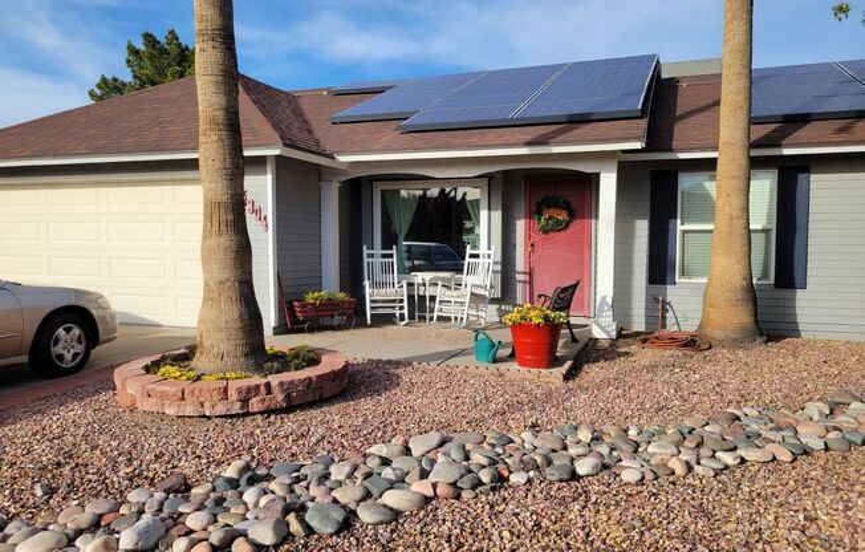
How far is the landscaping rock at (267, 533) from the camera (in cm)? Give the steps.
Edges: (247, 531), (287, 531)
Physical size ~ 19.3 cm
Apparent size = 287 - 247 = 40 px
Focal length ~ 630 px
Distance = focal length * physical size / apparent size = 630 * 19.3 / 40 = 304.0 cm
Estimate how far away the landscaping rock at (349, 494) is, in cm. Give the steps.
Edges: (333, 498), (367, 490)
Physical size ~ 19.0 cm
Apparent size = sqrt((367 - 333)**2 + (498 - 490)**2) = 35 px
Distance = focal length * physical size / apparent size = 630 * 19.0 / 35 = 342.0 cm
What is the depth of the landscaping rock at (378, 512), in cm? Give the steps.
Edges: (356, 511), (396, 515)
Physical size ~ 20.3 cm
Apparent size = sqrt((396 - 356)**2 + (515 - 511)**2) = 40 px
Distance = focal length * physical size / apparent size = 630 * 20.3 / 40 = 319.7 cm
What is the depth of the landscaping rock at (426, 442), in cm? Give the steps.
Edges: (410, 450), (443, 434)
Physical size ~ 24.3 cm
Apparent size = sqrt((443 - 410)**2 + (450 - 434)**2) = 37 px
Distance = focal length * physical size / apparent size = 630 * 24.3 / 37 = 413.8 cm
